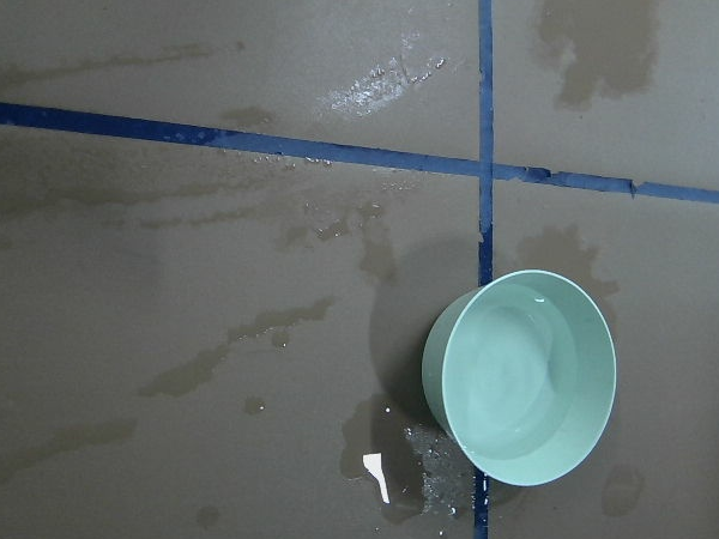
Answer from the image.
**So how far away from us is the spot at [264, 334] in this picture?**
29.9 cm

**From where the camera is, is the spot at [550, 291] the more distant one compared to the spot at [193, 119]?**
yes

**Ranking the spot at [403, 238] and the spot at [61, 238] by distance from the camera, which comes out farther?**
the spot at [403, 238]

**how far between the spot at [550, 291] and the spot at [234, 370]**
18.9 cm

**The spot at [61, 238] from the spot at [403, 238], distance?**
18.1 cm

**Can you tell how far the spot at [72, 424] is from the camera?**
26.3 cm

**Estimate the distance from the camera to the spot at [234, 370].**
29.3 cm

